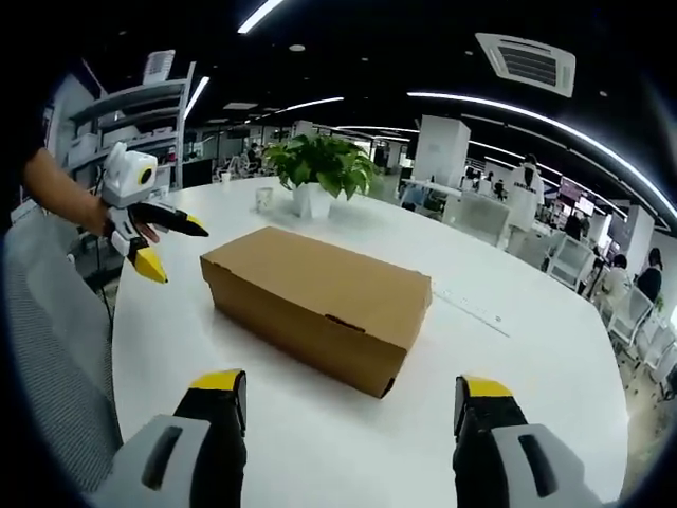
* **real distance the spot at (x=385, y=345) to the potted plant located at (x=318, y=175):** 56.9 centimetres
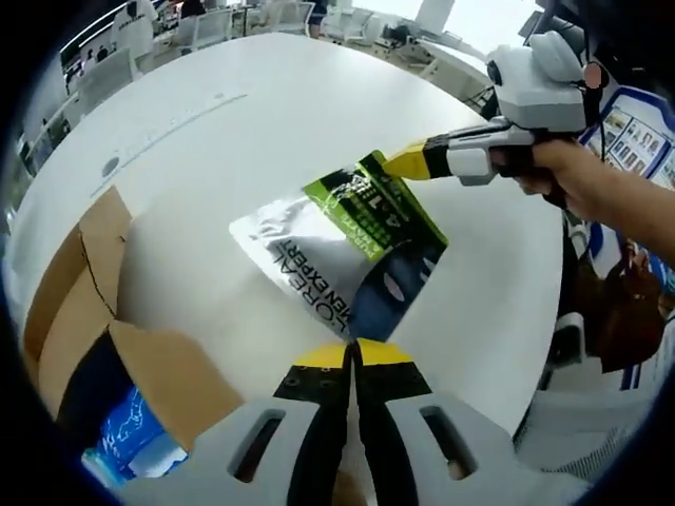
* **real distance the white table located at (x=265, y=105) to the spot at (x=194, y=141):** 11.3 centimetres
